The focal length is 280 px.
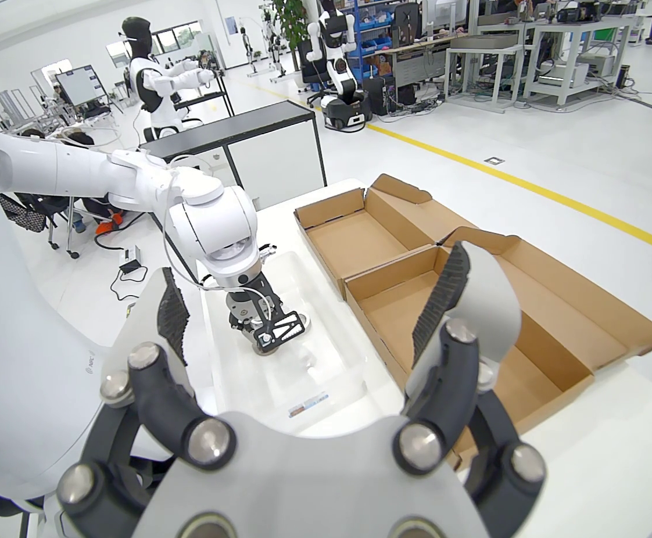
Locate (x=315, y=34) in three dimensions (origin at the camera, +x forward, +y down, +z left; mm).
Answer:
(3238, -2948, 145)

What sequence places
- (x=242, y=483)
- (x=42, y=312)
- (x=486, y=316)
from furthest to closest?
(x=42, y=312)
(x=486, y=316)
(x=242, y=483)

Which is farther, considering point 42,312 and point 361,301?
point 361,301

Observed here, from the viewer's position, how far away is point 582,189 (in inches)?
75.55

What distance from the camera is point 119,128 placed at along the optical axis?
3771mm

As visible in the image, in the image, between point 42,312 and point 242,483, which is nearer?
point 242,483

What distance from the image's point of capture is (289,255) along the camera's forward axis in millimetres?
729

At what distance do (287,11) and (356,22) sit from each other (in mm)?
1201

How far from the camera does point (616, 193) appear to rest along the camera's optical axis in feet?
5.94

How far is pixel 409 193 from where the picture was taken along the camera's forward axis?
880 mm

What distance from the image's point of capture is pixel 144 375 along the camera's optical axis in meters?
0.07

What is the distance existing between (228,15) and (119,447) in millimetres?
6863

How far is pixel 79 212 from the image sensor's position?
2.38 metres

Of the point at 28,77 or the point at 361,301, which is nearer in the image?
the point at 361,301

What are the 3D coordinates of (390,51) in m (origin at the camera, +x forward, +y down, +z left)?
(3.377, -2.825, -0.818)

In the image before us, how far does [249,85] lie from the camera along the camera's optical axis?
187.06 inches

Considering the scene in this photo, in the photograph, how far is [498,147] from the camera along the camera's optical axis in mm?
2584

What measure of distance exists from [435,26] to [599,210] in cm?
357.3

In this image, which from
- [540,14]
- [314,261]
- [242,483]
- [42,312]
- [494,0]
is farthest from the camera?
[494,0]

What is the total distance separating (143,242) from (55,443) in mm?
2258

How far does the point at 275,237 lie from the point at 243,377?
414 millimetres

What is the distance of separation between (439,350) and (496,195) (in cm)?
241.9

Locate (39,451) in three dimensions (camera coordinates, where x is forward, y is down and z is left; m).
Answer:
(0.307, 0.221, 0.343)
